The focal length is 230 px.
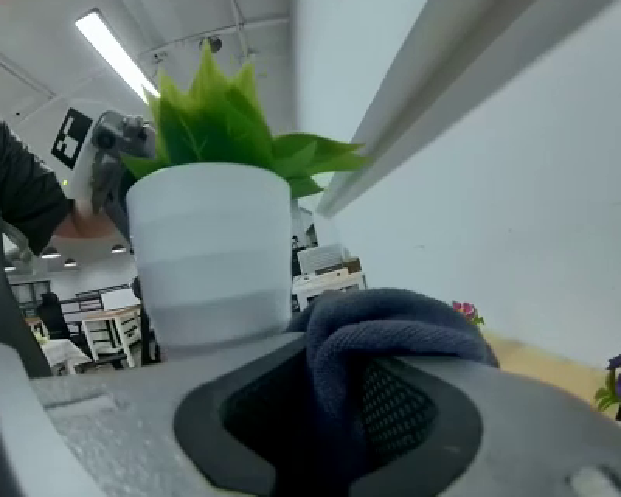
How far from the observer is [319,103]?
1255mm

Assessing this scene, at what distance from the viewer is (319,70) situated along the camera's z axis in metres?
1.072

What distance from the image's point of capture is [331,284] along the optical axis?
72.26 inches

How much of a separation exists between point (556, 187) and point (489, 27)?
0.356 m

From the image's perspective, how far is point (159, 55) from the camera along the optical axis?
164.3 centimetres

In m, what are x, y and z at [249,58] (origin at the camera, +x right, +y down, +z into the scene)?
(-0.670, -1.881, 1.907)

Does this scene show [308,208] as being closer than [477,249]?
No

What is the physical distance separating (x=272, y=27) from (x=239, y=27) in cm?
31.0

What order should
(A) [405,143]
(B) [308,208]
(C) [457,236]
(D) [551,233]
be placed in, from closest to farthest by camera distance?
1. (D) [551,233]
2. (C) [457,236]
3. (A) [405,143]
4. (B) [308,208]

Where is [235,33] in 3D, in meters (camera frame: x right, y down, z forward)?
(-0.748, -1.915, 1.601)

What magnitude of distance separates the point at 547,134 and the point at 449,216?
39.0cm

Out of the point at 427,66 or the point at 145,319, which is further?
the point at 145,319

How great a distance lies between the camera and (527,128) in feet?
0.989

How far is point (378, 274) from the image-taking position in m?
1.515

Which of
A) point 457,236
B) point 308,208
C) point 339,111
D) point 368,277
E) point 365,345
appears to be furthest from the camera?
point 308,208

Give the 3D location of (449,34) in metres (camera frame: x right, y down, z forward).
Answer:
(0.290, -0.457, 0.330)

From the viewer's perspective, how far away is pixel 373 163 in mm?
1122

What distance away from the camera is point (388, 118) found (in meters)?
0.734

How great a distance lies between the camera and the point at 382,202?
3.751 ft

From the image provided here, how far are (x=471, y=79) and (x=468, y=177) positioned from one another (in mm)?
247

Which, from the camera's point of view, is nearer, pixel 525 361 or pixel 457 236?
pixel 525 361

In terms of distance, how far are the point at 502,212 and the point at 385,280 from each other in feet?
3.291

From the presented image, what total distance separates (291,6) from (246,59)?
2.475ft
